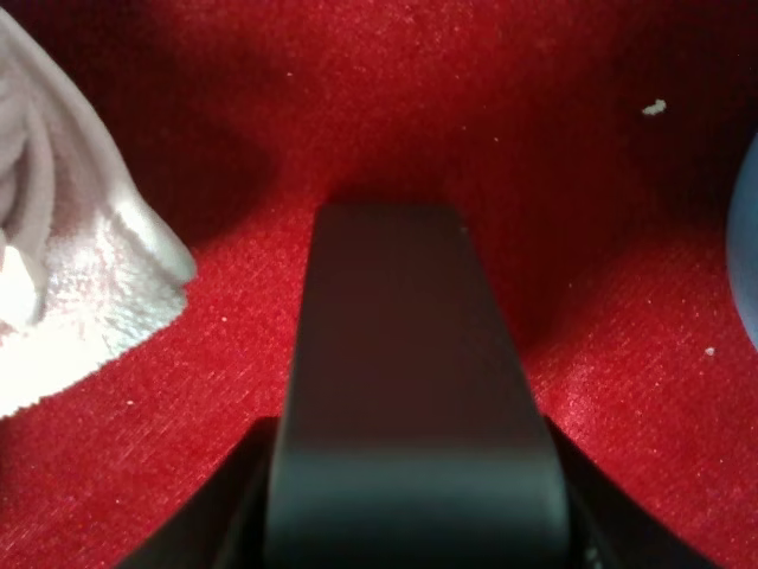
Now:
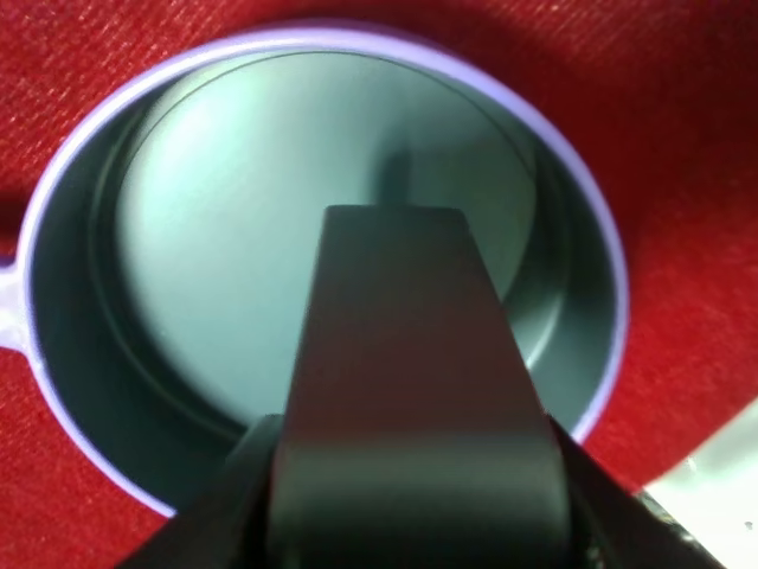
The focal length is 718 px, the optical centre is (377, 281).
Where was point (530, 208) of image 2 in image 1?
out of view
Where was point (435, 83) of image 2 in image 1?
out of view
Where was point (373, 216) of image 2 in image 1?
moved
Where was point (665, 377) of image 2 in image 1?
out of view
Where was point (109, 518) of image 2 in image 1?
out of view
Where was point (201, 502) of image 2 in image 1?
on the gripper
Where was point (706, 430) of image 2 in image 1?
out of view
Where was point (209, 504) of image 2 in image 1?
on the gripper
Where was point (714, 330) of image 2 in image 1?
out of view
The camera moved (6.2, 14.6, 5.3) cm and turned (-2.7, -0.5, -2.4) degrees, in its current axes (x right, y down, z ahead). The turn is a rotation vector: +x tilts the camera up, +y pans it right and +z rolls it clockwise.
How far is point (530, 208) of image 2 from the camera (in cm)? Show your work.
In image 1: out of view, so can't triangulate
Depth by eye ~ 20.0 cm
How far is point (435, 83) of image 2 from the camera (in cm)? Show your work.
In image 1: out of view, so can't triangulate
Depth by eye ~ 18.4 cm
